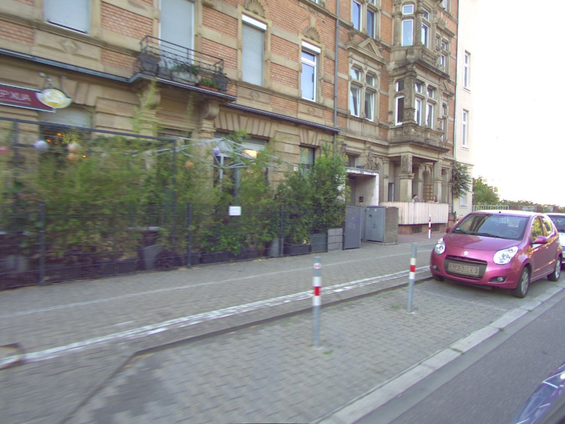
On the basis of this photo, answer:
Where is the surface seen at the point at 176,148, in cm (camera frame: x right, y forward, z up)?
(-254, 834, 147)

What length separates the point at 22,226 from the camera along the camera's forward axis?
5301 millimetres

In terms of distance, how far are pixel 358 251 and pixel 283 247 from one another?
2.31 m

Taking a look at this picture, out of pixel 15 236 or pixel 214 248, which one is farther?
pixel 214 248

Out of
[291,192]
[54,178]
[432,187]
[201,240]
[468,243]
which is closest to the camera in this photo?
[54,178]

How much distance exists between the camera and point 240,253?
810cm

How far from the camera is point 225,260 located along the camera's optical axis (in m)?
7.81

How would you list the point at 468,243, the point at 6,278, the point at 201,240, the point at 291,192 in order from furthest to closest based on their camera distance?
1. the point at 291,192
2. the point at 201,240
3. the point at 468,243
4. the point at 6,278

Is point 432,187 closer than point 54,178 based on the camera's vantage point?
No

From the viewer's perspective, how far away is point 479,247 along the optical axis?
6.36 m

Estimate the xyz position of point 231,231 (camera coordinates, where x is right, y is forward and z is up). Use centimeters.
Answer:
(-114, 787, -43)

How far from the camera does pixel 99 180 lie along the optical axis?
6.17 metres

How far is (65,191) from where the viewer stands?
567cm

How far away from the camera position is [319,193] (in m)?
9.53

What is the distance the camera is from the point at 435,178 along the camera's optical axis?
19070mm

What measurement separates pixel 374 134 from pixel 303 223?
9126 mm

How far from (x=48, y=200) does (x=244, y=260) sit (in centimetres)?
404

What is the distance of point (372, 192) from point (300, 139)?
4872mm

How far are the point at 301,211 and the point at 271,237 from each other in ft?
4.21

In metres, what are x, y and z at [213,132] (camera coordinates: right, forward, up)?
(-2.17, 10.99, 2.43)

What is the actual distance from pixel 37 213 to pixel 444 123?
18565mm

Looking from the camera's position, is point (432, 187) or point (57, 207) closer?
point (57, 207)

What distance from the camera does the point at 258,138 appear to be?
41.2 feet
